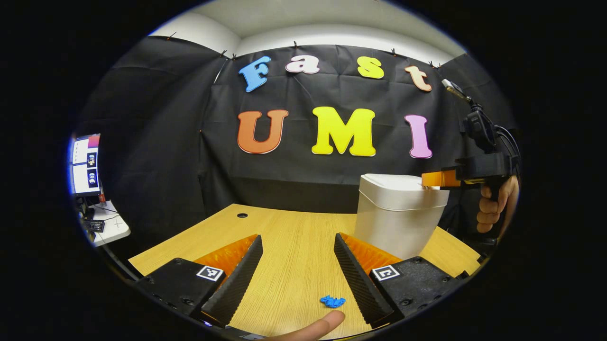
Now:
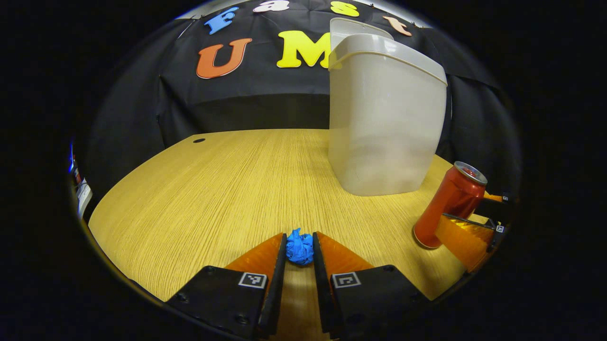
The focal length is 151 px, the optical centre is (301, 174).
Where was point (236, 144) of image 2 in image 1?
[278, 230]
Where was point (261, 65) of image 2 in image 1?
[298, 148]
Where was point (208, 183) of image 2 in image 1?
[265, 268]
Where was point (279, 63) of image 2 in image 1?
[313, 149]
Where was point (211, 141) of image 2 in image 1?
[253, 218]
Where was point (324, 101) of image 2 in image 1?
[351, 191]
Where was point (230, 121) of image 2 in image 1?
[269, 199]
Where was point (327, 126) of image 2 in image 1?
[355, 211]
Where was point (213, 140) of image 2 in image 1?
[255, 218]
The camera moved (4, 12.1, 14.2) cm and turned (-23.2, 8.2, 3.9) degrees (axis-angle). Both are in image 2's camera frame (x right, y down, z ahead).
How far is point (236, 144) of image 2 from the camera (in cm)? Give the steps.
Same point in image 1: (278, 230)
Lens distortion: too large to triangulate
Estimated depth ~ 41.2 cm
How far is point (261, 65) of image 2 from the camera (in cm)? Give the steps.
Same point in image 1: (298, 148)
Lens distortion: too large to triangulate
Estimated depth ~ 46.3 cm
